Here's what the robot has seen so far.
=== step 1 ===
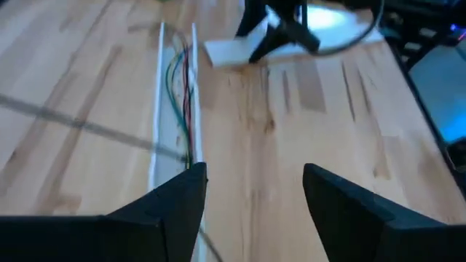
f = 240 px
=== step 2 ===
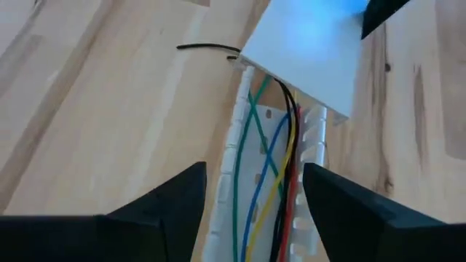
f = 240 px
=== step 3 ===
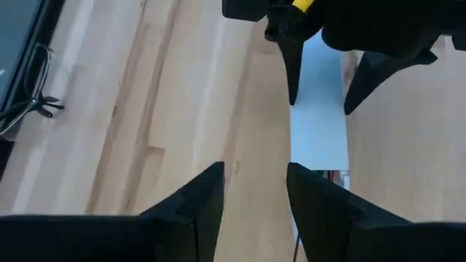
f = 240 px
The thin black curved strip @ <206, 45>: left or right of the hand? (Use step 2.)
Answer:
left
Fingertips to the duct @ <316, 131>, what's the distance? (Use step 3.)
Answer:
147 mm
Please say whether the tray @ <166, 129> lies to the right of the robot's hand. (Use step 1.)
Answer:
no
